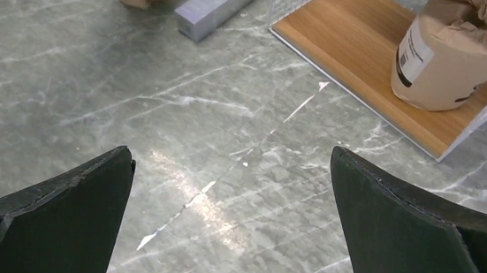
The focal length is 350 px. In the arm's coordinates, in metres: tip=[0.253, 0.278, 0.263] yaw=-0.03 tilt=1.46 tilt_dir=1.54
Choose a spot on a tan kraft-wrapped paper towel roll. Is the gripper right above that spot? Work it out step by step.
Tan kraft-wrapped paper towel roll: pixel (462, 36)
Spot straight below the gripper: (241, 265)
Gap right in the picture ≈ 0.229 m
Gap up in the picture ≈ 0.198 m
Picture right, in the arm's axes = (cos(yaw), sin(yaw)) = (cos(-0.03), sin(-0.03)) = (1.000, -0.030)
Picture up, in the arm's axes = (-sin(yaw), cos(yaw)) = (0.030, 1.000)
Move = gap right × picture right + gap up × picture up = 0.229 × (1.000, -0.030) + 0.198 × (0.030, 1.000) = (0.235, 0.191) m
New position = tip + move = (0.253, 0.278) + (0.235, 0.191) = (0.488, 0.469) m
Distance to move = √(0.235² + 0.191²) = 0.303 m
Lined up (within 0.02 m)? 0.303 ≥ 0.02, so no
